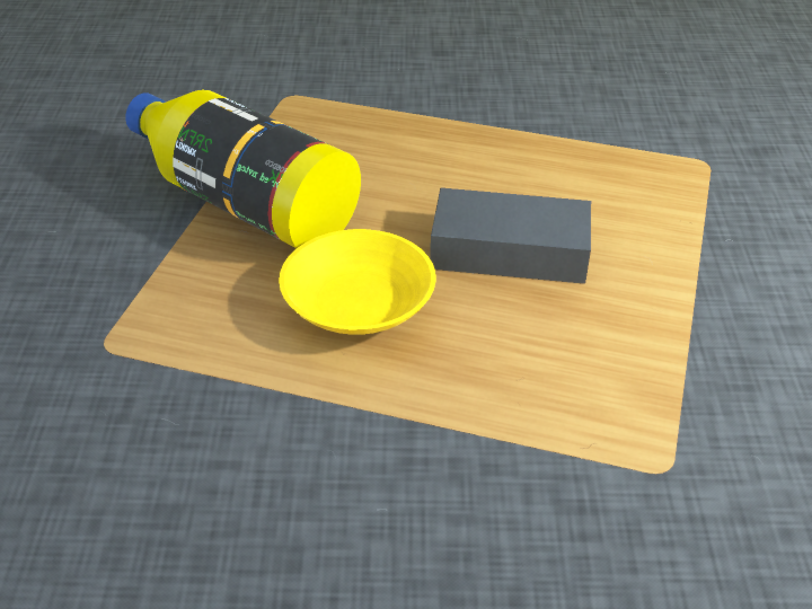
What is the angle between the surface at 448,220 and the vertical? about 90 degrees
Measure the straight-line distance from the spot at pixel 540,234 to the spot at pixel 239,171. about 19.5 cm
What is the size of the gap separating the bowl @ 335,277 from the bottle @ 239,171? about 0.6 cm
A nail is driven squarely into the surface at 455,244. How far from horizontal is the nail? about 1 degree
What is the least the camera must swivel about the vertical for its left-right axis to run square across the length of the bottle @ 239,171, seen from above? about 53 degrees
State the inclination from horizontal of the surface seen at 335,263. about 39 degrees
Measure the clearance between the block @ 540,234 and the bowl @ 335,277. about 0.9 cm
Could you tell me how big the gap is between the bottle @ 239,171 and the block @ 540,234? about 5.2 cm
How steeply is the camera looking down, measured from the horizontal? about 41 degrees
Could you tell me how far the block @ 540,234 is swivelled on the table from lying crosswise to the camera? about 8 degrees
